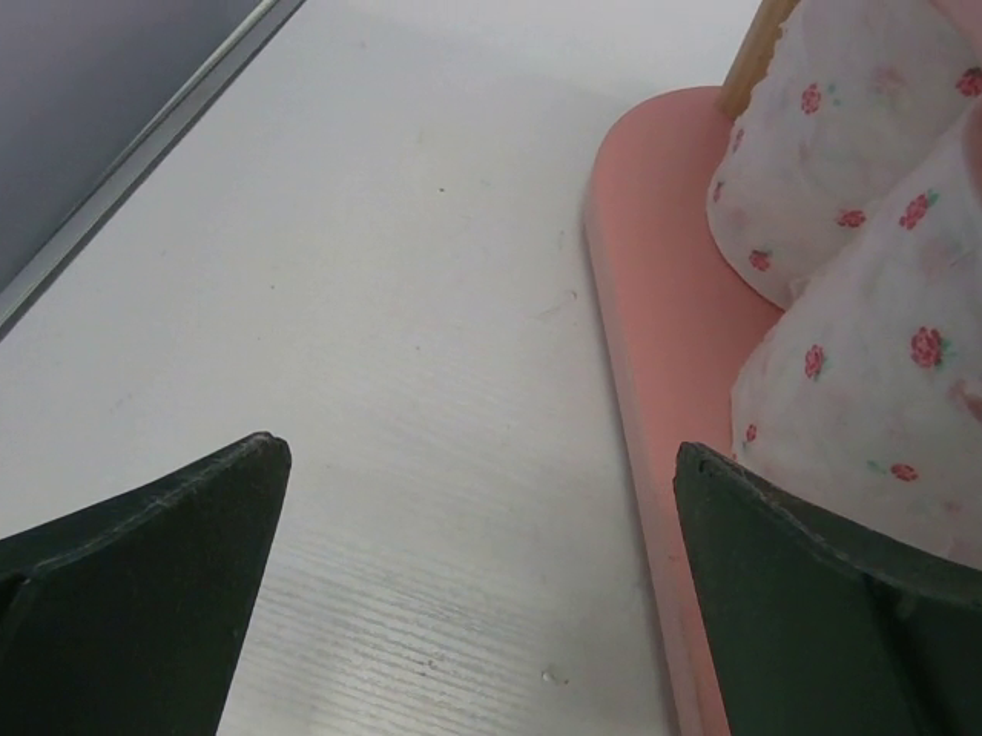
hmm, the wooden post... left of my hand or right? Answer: right
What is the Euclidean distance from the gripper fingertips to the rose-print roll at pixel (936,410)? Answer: approximately 0.11 m
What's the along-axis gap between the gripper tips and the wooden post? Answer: approximately 0.22 m
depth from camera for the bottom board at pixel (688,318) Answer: approximately 0.26 m
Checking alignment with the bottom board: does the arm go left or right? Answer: right
